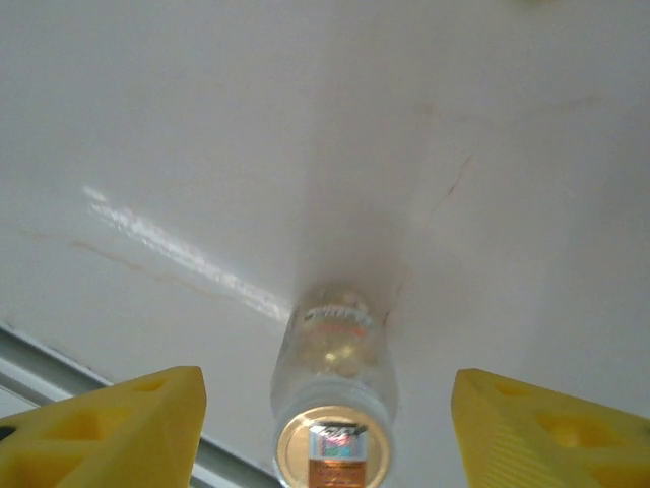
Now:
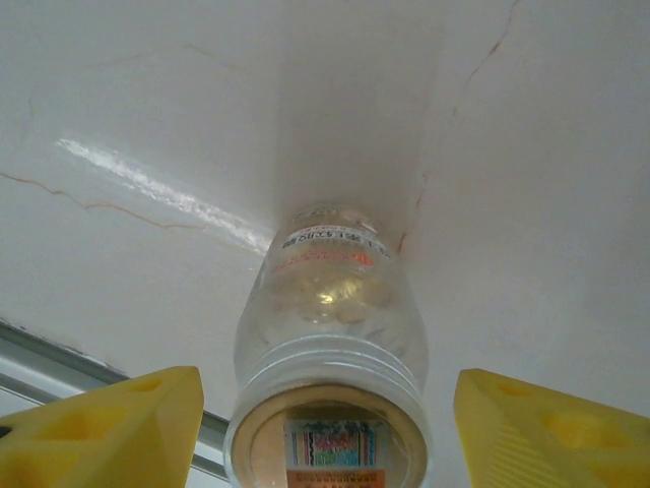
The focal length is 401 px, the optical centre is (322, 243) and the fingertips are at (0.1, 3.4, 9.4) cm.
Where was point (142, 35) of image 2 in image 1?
[213, 167]
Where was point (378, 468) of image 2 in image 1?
[362, 460]
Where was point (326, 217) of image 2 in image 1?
[333, 298]
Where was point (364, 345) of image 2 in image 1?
[356, 388]
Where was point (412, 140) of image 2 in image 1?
[395, 247]
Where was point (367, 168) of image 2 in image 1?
[363, 263]
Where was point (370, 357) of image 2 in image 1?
[360, 395]
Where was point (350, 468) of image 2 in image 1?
[346, 458]
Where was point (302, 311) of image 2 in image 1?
[316, 366]
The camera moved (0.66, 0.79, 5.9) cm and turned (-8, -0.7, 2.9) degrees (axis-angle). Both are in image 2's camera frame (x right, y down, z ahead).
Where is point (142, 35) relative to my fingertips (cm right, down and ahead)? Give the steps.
Match in image 1: (213, 167)
Lens distortion: small
With the camera's turn undone = (213, 167) rotated by (8, 0.7, -2.9) degrees = (209, 113)
Shift in y = 113 - 35 = 78 px
Pixels from centre = 113 - 243 = -130 px
Depth = (focal length * move down - pixels from centre * move ahead) / shift = (401 * 0.79 - (-130) * 5.9) / 78 = (316.79 - (-767)) / 78 = 1083.79 / 78 = 13.9 cm
Right of the camera ~ -6.3 cm
Down from the camera ~ -7.4 cm
Offset = (right, down, depth) - fingertips = (-6.3, -7.4, 13.9) - (0.1, 3.4, 9.4) = (-6.4, -10.8, 4.5) cm
Between the fingers? no
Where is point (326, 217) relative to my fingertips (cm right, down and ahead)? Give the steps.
Match in image 1: (333, 298)
Lens distortion: small
With the camera's turn undone = (333, 298) rotated by (8, 0.7, -2.9) degrees = (339, 241)
Shift in y = 241 - 217 = 24 px
Pixels from centre = 241 - 243 = -2 px
Depth = (focal length * move down - pixels from centre * move ahead) / shift = (401 * 0.79 - (-2) * 5.9) / 24 = (316.79 - (-11.8)) / 24 = 328.59 / 24 = 13.7 cm
Right of the camera = (x - centre x) * depth / focal length = (326 - 322) * 13.7 / 401 = 0.1 cm
Down from the camera = (y - centre y) * depth / focal length = (217 - 243) * 13.7 / 401 = -0.9 cm
Offset = (right, down, depth) - fingertips = (0.1, -0.9, 13.7) - (0.1, 3.4, 9.4) = (0.0, -4.3, 4.3) cm
Between the fingers? no
